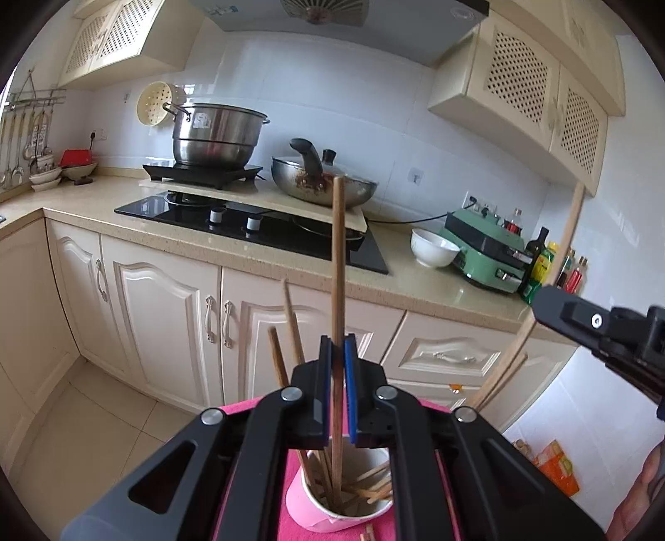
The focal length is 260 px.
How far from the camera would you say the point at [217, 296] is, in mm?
around 537 millimeters
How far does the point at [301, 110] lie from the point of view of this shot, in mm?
around 840 millimeters
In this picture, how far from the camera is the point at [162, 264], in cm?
around 50.0 centimeters
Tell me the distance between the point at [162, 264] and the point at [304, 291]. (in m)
around 0.348 meters
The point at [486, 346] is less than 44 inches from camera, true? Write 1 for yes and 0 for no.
1
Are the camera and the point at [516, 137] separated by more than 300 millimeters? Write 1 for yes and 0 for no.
1
